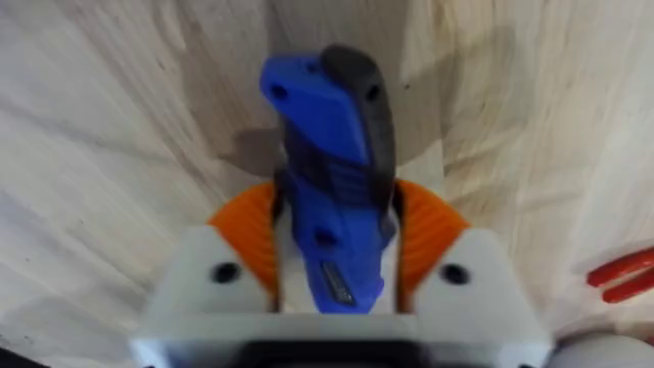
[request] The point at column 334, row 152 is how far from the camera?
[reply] Maybe 6.1 in.
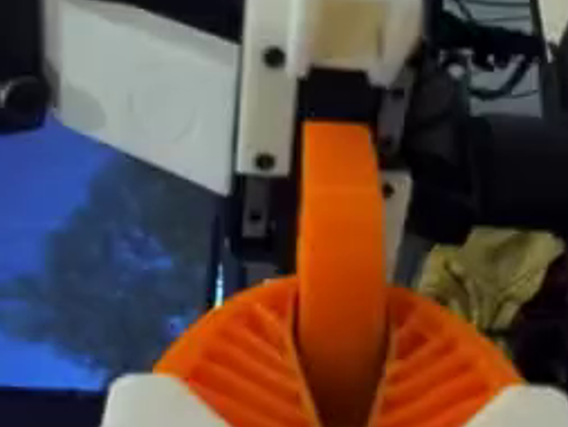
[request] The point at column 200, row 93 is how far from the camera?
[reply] Maybe 12.6 in.
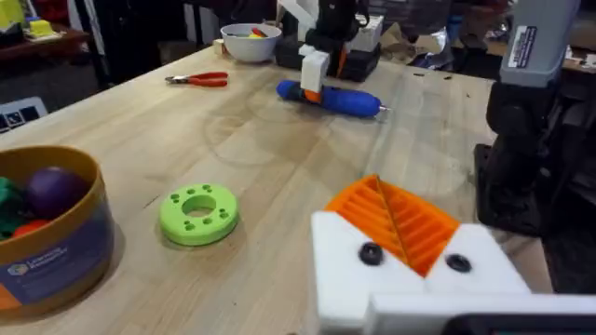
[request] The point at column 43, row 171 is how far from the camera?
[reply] Maybe 11.9 in.
